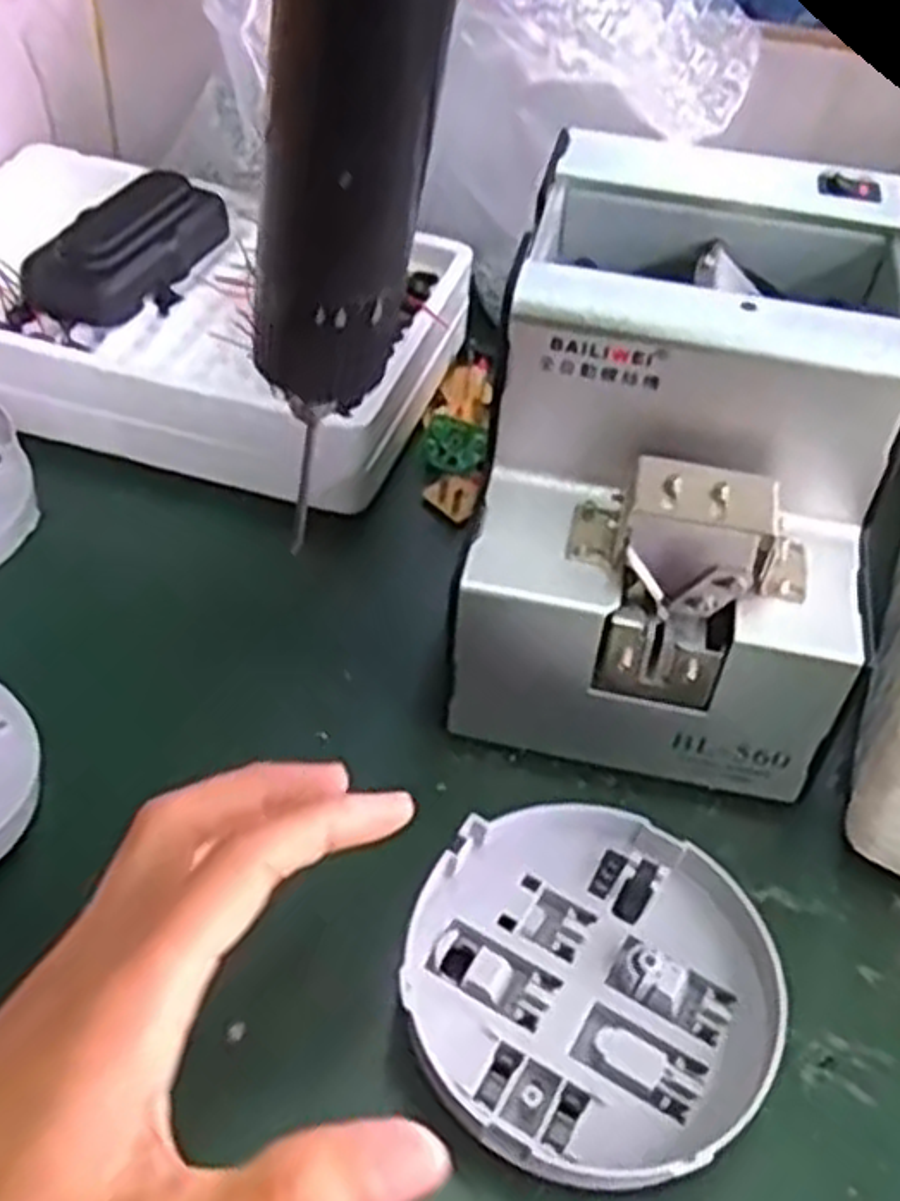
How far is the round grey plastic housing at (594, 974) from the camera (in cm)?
31.9
